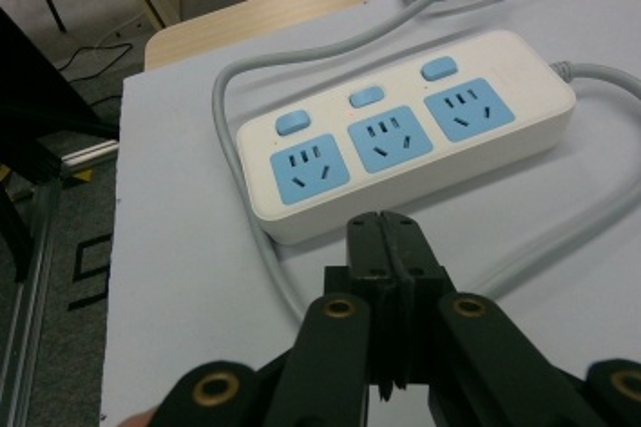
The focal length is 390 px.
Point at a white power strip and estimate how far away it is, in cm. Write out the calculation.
Position in the image: (449, 114)
Endpoints: (248, 190), (555, 75)
Span in the image = √((555 - 248)² + (190 - 75)²) = 328 px
True span ≈ 16.4 cm
Depth = focal length × true span / span in the image = 390 × 16.4 / 328 = 19.5 cm
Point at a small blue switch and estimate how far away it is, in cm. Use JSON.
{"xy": [439, 67], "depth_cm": 20.9}
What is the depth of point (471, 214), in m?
0.197
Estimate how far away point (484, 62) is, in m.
0.209
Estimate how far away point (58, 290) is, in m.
1.027
